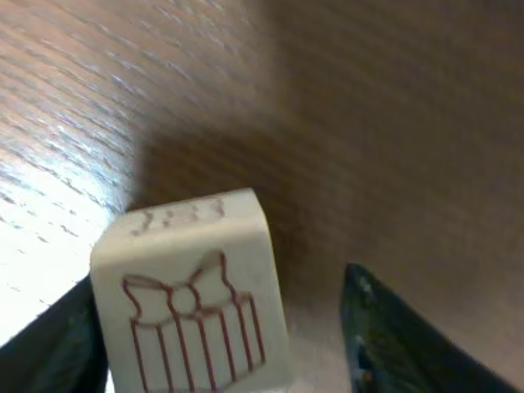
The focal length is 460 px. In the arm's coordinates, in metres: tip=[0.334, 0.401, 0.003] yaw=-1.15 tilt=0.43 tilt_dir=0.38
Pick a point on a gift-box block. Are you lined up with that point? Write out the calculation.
Gift-box block: pixel (185, 275)
Spot straight below the gripper: (218, 305)
Gap right in the picture ~ -0.007 m
Gap up in the picture ~ 0.012 m
Picture right, in the arm's axes = (cos(yaw), sin(yaw)) = (cos(-1.15), sin(-1.15)) = (0.408, -0.913)
Picture up, in the arm's axes = (-sin(yaw), cos(yaw)) = (0.913, 0.408)
Move = gap right * picture right + gap up * picture up = -0.007 * (0.408, -0.913) + 0.012 * (0.913, 0.408) = (0.008, 0.011) m
Target = tip + move = (0.334, 0.401) + (0.008, 0.011) = (0.342, 0.412) m
Distance to move = sqrt(0.008**2 + 0.011**2) = 0.014 m
Lined up (within 0.02 m)? 0.014 < 0.02, so yes
